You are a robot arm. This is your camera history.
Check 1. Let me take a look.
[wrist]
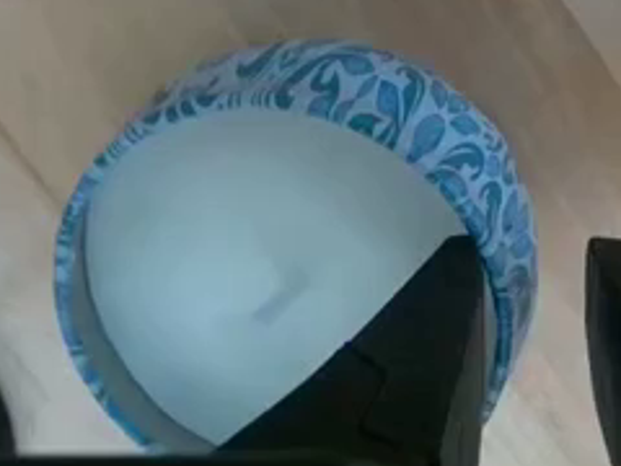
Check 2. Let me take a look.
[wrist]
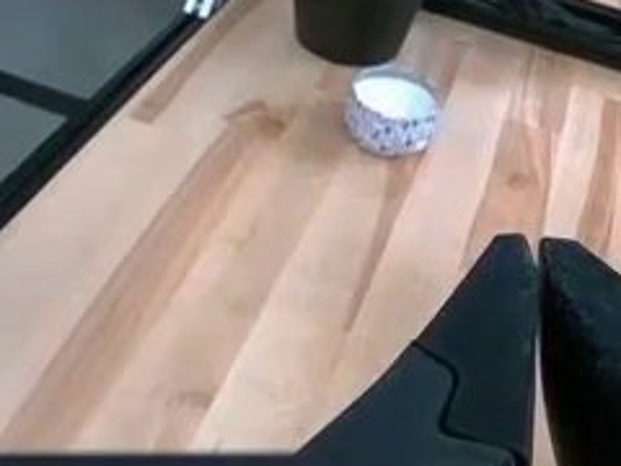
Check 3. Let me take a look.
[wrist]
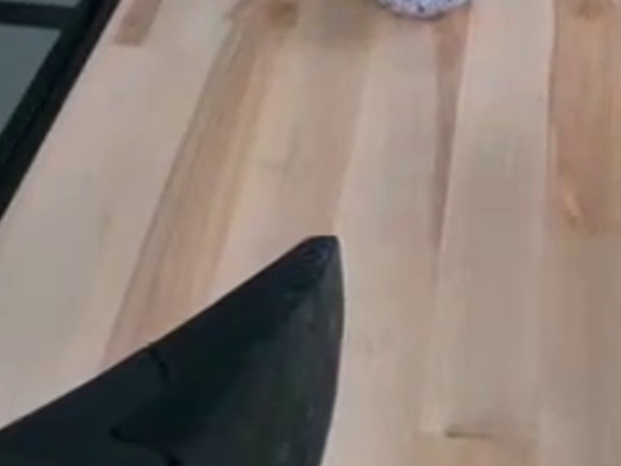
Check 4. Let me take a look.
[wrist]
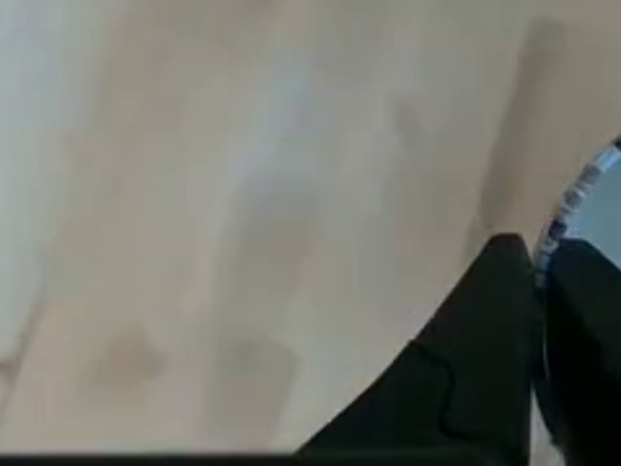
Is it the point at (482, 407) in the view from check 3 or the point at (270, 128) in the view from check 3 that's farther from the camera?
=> point at (270, 128) in the view from check 3
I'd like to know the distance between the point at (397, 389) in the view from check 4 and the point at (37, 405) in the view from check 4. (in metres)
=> 0.261
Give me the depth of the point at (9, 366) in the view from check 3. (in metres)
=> 0.348
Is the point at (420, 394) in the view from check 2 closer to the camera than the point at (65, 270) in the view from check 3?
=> yes
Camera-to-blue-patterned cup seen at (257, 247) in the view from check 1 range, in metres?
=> 0.139
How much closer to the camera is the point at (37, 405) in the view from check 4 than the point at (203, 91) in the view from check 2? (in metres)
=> 0.266
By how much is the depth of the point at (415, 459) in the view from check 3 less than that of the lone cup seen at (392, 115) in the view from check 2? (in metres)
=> 0.219
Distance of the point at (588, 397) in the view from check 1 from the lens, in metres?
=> 0.143
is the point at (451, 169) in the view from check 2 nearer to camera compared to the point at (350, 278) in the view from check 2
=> no
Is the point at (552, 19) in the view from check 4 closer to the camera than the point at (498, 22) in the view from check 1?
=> no
